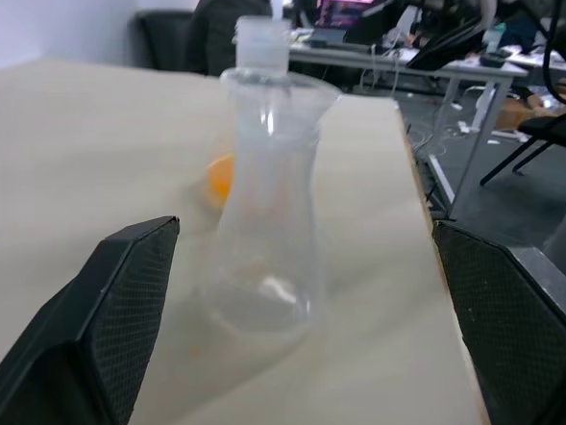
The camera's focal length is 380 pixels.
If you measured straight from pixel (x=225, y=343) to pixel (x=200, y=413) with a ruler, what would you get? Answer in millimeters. Roughly 40mm
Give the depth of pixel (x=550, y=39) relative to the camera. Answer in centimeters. Roughly 32.1cm
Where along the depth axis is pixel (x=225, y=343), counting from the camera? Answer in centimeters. Roughly 20.8cm
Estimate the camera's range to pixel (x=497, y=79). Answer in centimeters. Roughly 112.3cm
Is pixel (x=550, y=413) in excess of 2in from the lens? Yes
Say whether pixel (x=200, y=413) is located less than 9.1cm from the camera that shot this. No
